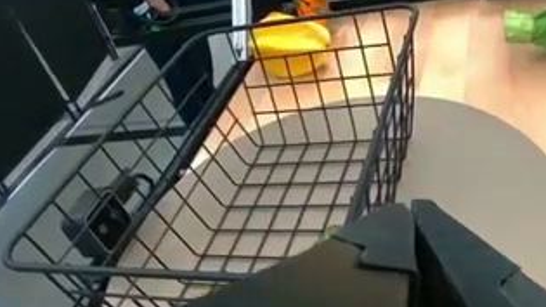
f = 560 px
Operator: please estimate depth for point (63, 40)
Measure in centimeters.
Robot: 291.3 cm
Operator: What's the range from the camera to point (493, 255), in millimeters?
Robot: 77 mm
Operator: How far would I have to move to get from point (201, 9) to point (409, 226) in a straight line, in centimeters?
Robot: 86.2 cm
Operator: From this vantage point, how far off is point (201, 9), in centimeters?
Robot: 90.7 cm
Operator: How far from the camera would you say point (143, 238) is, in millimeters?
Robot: 524 mm
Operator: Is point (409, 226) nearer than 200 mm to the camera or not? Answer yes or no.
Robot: Yes
